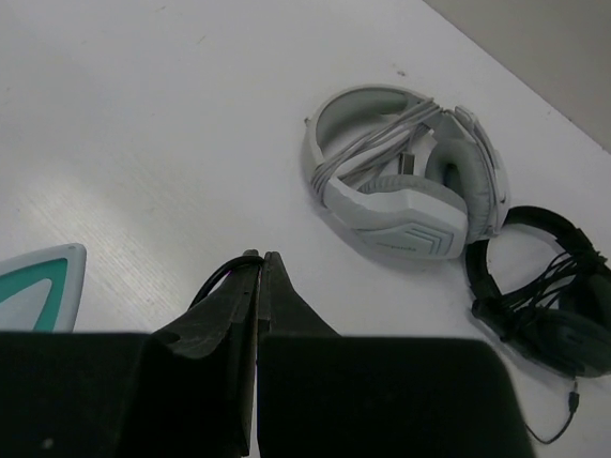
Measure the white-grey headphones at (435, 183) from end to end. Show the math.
Real span ≈ 21.0 cm
Opposite edges: (304, 142), (508, 206)
Apparent span = √((508 - 304)² + (206 - 142)²) = 214 px
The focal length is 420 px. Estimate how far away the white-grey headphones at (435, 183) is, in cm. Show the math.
Depth = focal length · real span / apparent span = 420 · 21.0 / 214 = 41.2 cm
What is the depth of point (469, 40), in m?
0.618
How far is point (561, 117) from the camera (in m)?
0.603
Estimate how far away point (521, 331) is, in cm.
41.8
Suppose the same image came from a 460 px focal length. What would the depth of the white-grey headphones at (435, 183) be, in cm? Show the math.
Depth = focal length · real span / apparent span = 460 · 21.0 / 214 = 45.1 cm
